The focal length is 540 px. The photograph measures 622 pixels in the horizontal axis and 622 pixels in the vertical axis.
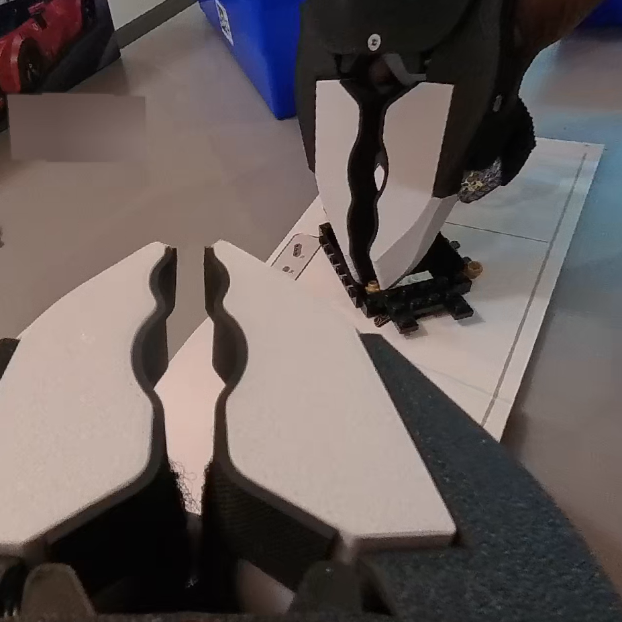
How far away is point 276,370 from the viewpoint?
9.0cm

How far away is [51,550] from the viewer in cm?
6.0

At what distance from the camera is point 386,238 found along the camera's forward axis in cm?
23.7

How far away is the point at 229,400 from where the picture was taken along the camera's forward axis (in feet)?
0.27

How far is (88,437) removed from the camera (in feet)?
0.24

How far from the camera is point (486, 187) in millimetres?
258

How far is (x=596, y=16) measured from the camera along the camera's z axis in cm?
43.4

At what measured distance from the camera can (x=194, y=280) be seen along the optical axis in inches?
11.19
